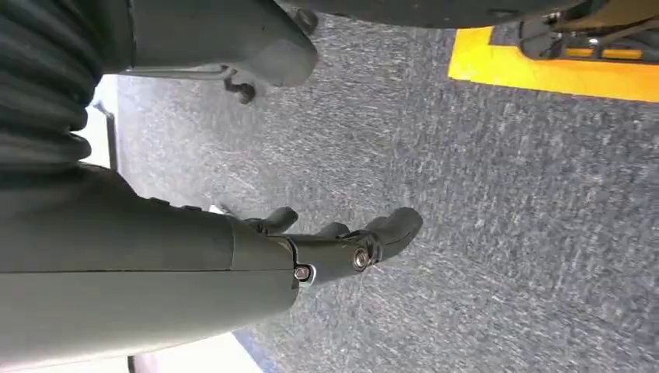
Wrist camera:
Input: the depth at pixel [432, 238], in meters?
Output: roughly 0.827 meters
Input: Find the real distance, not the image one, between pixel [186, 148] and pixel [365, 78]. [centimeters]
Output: roughly 113.4 centimeters
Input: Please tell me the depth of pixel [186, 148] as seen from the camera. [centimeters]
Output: roughly 167.8 centimeters
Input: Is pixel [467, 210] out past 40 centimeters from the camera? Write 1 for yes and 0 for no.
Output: 1
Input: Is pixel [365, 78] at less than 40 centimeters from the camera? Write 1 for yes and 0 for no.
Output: 0
